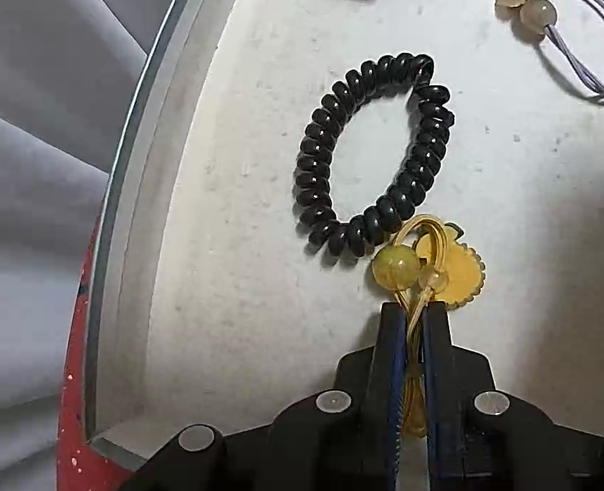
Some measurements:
farther object (the spot at (152, 127) | the spot at (50, 82))	The spot at (50, 82)
Euclidean the spot at (281, 40)–the spot at (248, 84)	0.7 inches
the spot at (601, 138) distance from viewpoint	4.7 inches
distance camera to the spot at (248, 84)	5.5 inches
